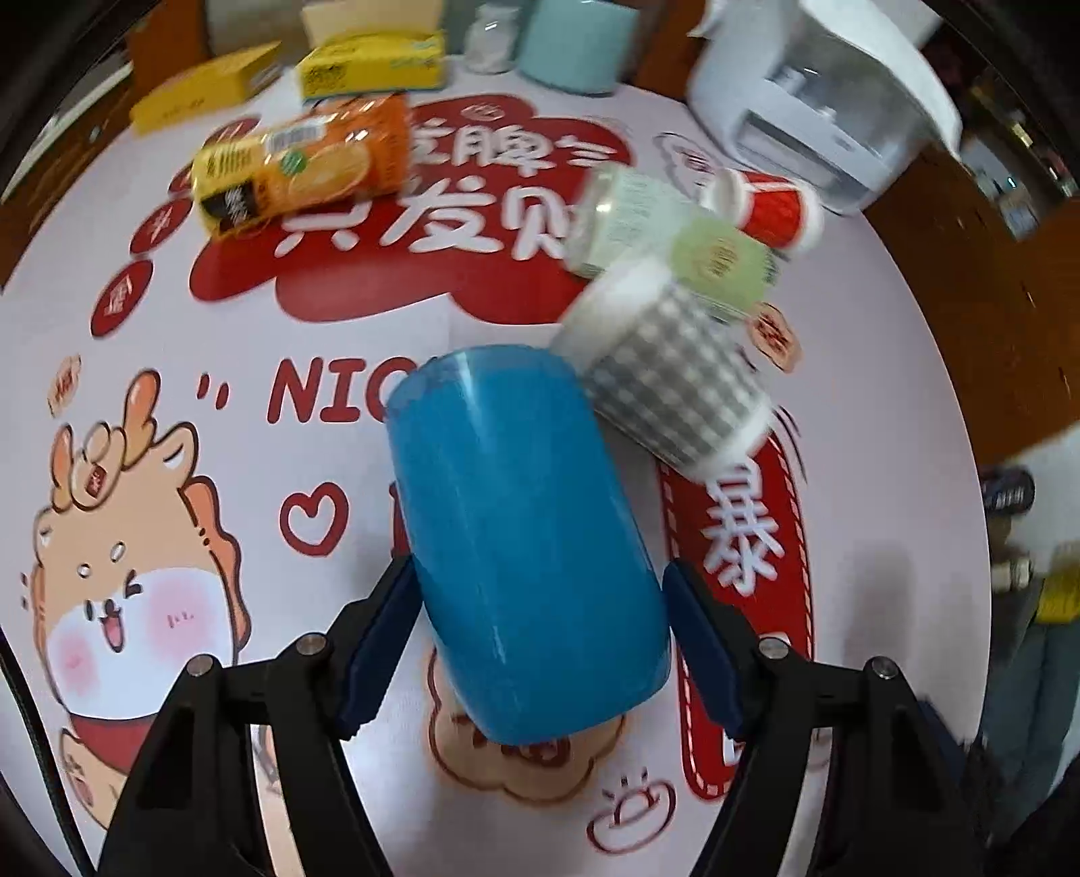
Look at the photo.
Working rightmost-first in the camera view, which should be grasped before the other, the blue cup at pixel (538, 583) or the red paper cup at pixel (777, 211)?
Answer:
the red paper cup
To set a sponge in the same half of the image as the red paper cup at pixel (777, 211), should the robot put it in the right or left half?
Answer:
right
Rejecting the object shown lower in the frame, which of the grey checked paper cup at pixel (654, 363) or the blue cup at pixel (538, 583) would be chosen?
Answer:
the grey checked paper cup
